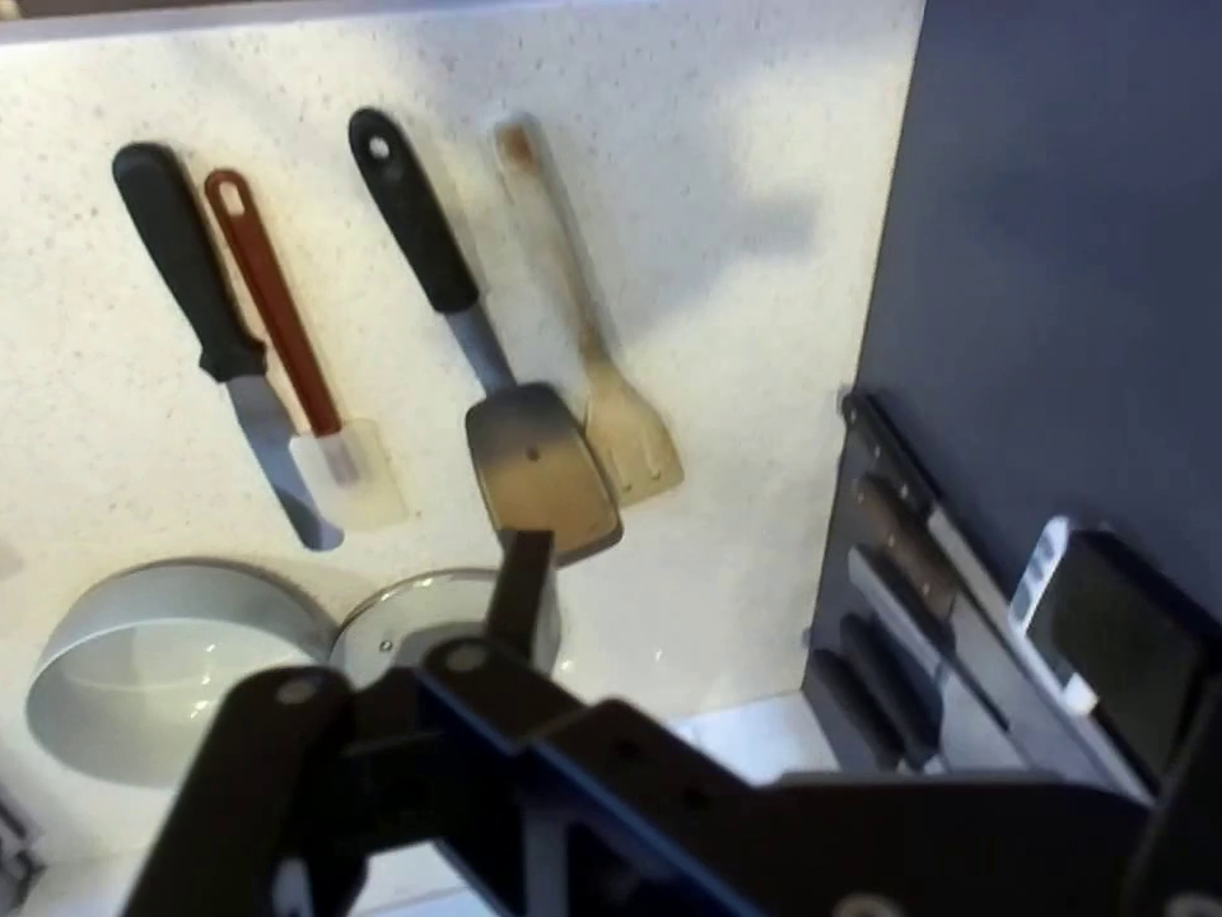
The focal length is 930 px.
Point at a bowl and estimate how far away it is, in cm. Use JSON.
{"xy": [157, 647], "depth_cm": 61.9}
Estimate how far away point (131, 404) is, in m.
0.51
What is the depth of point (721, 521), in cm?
68.7
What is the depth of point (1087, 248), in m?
0.38
